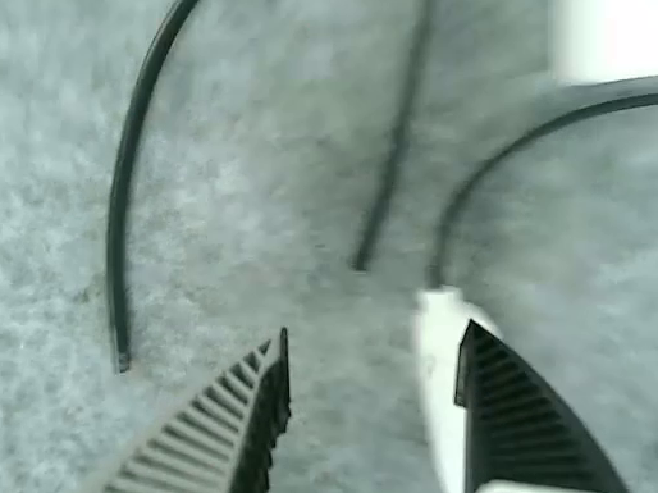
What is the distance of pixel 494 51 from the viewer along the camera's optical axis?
0.528 feet

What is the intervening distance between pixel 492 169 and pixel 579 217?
3.1 cm

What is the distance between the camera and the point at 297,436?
0.176m

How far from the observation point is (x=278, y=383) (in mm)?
113

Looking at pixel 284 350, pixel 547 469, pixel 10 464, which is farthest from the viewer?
pixel 10 464

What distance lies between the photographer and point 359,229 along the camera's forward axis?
0.547ft

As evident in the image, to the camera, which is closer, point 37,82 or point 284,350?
point 284,350

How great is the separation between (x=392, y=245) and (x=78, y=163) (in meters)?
0.089

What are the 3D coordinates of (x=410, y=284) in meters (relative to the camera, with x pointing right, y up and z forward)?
(0.024, -0.011, 0.171)

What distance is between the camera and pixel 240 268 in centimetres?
16.6

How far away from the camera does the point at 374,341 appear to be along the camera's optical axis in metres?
0.173

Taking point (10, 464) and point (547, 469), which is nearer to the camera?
point (547, 469)

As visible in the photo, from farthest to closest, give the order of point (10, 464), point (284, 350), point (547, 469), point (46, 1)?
point (10, 464) → point (46, 1) → point (284, 350) → point (547, 469)

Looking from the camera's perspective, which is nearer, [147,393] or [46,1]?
[46,1]

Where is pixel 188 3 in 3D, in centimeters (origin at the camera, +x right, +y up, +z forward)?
(-3.6, 6.3, 15.1)

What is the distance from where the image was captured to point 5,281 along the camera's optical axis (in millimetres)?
161

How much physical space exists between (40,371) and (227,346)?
0.169ft

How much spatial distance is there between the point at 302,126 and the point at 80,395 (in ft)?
0.324

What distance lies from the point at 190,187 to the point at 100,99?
0.104ft

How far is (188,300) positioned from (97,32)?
0.074 m

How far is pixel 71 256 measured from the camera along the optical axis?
16.1 centimetres

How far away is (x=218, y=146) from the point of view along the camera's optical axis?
0.159 metres

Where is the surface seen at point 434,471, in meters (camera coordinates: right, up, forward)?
(0.033, -0.071, 0.182)
